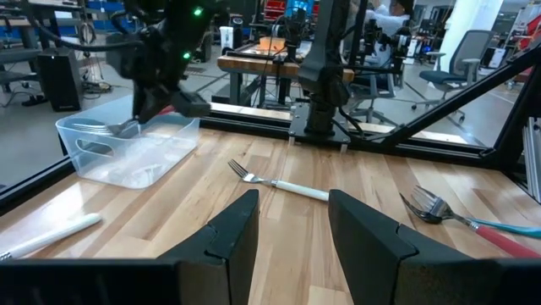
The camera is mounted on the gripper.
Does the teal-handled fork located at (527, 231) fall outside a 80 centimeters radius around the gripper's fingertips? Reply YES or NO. NO
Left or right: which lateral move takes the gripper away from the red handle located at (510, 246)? left
